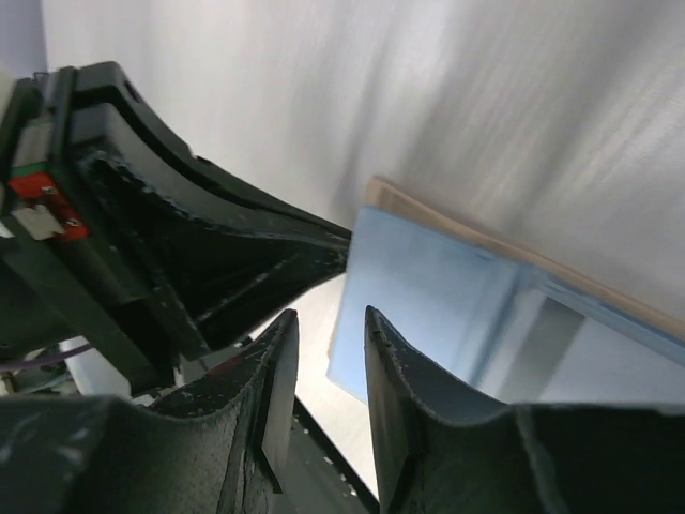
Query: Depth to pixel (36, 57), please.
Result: Estimated at 53.2 cm.
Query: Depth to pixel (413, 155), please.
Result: Estimated at 16.6 cm.
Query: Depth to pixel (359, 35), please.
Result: Estimated at 17.2 cm.
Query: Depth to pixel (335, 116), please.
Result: Estimated at 19.1 cm.
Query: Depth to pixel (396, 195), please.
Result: Estimated at 17.7 cm.
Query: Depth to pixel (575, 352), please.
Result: Estimated at 13.7 cm.
